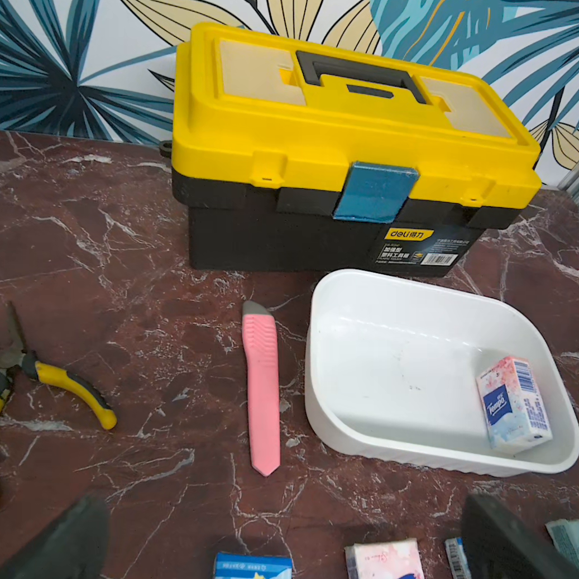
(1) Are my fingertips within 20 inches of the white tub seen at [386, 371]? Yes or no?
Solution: yes
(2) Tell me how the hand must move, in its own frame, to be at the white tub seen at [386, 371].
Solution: 4.3 inches to the right; 6.0 inches down; 10.0 inches forward
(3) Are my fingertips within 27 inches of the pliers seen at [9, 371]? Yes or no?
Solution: yes
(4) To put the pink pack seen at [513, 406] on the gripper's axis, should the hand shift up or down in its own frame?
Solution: down
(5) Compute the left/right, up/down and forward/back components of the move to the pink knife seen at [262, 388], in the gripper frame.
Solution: 0.7 inches to the left; 5.3 inches down; 8.2 inches forward
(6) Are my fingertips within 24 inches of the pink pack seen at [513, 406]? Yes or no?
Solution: yes
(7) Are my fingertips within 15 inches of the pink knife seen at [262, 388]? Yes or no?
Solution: yes
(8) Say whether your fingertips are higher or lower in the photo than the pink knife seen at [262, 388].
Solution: lower
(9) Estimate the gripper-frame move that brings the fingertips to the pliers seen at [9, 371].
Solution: 8.8 inches to the left; 3.9 inches down; 7.3 inches forward
